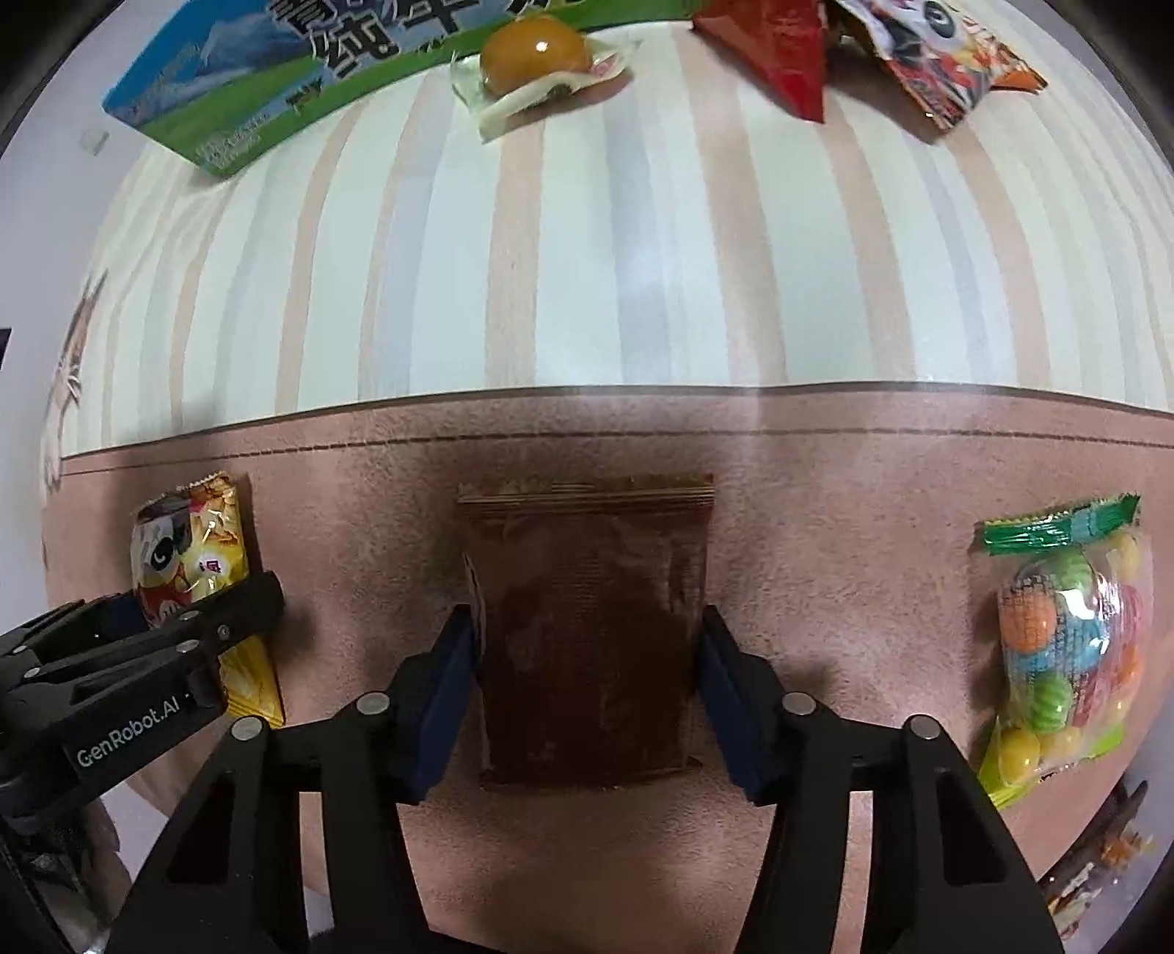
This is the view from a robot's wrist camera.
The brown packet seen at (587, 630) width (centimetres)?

About 5.3 cm, judging by the image.

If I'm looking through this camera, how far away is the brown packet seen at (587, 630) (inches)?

4.1 in or so.

